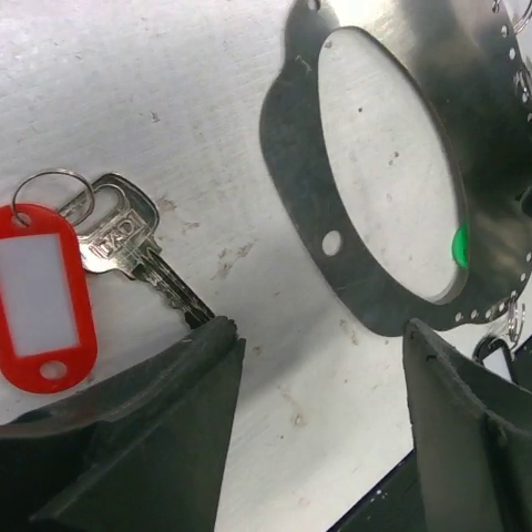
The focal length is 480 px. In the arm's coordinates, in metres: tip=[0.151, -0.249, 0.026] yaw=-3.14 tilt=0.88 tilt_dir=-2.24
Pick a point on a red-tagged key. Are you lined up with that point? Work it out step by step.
Red-tagged key: pixel (24, 255)
Going straight down, the gripper lands at: (287, 310)
Error right in the picture ≈ -0.074 m
Error up in the picture ≈ 0.028 m
Picture right, in the arm's axes = (cos(yaw), sin(yaw)) = (cos(-3.14), sin(-3.14)) = (-1.000, -0.002)
Picture up, in the arm's axes = (-sin(yaw), cos(yaw)) = (0.002, -1.000)
Move = error right × picture right + error up × picture up = -0.074 × (-1.000, -0.002) + 0.028 × (0.002, -1.000) = (0.074, -0.028) m
Target = tip + move = (0.151, -0.249) + (0.074, -0.028) = (0.225, -0.277) m
Distance to move = √(0.074² + (-0.028)²) = 0.079 m
Lined up (within 0.02 m)? 0.079 ≥ 0.02, so no
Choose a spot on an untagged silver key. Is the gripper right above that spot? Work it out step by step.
Untagged silver key: pixel (120, 248)
Going straight down, the gripper lands at: (287, 310)
Error right in the picture ≈ -0.052 m
Error up in the picture ≈ 0.027 m
Picture right, in the arm's axes = (cos(yaw), sin(yaw)) = (cos(-3.14), sin(-3.14)) = (-1.000, -0.002)
Picture up, in the arm's axes = (-sin(yaw), cos(yaw)) = (0.002, -1.000)
Move = error right × picture right + error up × picture up = -0.052 × (-1.000, -0.002) + 0.027 × (0.002, -1.000) = (0.052, -0.027) m
Target = tip + move = (0.151, -0.249) + (0.052, -0.027) = (0.203, -0.276) m
Distance to move = √(0.052² + (-0.027)²) = 0.059 m
Lined up (within 0.02 m)? 0.059 ≥ 0.02, so no
